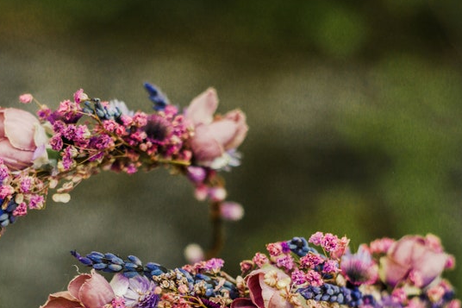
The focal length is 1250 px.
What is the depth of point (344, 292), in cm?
37.5
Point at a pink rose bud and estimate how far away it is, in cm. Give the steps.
Location: (214, 129)
Edge pixels: (209, 88), (219, 167)
Span in pixels = √((219 − 209)² + (167 − 88)²) = 80 px
Real span ≈ 2.6 cm
Depth = focal length × real span / span in pixels = 1250 × 2.6 / 80 = 40.6 cm
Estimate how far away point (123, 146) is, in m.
0.389
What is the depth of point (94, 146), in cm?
37.6
